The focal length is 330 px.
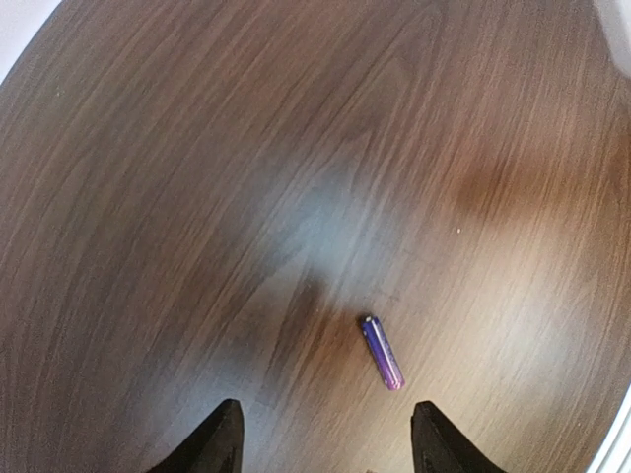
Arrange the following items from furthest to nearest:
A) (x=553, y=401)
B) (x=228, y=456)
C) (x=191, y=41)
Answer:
(x=191, y=41), (x=553, y=401), (x=228, y=456)

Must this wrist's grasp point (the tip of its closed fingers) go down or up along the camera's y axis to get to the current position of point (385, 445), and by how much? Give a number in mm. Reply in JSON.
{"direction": "down", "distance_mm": 67}

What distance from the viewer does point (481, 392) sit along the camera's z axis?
0.174 meters

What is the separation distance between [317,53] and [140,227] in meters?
0.171

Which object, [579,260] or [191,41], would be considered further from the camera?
[191,41]

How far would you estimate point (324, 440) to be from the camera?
0.574 ft

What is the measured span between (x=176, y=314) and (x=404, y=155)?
0.172m

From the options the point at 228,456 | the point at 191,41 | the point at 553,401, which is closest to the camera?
the point at 228,456

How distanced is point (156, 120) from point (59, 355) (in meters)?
0.194

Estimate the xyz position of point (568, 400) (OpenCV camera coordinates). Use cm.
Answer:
(16.7, 10.5, 16.8)

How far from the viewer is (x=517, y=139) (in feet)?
0.632

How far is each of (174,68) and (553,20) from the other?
1.101ft

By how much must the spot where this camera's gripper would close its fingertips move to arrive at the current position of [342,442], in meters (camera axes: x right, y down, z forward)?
(0.010, 0.064, 0.081)

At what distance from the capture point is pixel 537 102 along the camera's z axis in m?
0.196

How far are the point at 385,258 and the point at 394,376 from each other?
0.067 meters

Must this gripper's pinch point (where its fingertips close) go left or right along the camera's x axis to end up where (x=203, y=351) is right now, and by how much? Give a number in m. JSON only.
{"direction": "left", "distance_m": 0.074}

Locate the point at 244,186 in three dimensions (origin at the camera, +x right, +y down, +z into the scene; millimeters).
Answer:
(-49, -37, 197)

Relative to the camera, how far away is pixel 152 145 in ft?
0.673

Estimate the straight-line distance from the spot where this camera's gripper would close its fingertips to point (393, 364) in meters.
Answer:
0.089

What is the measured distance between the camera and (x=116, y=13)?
230 millimetres

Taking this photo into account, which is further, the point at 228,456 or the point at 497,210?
the point at 497,210

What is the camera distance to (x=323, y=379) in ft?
0.591

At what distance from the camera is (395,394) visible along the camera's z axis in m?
0.177

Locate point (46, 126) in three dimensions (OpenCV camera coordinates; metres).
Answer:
(-0.254, -0.110, 0.217)

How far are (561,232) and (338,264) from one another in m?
0.152

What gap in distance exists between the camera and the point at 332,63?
0.206 metres

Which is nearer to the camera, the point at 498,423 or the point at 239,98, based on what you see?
the point at 498,423
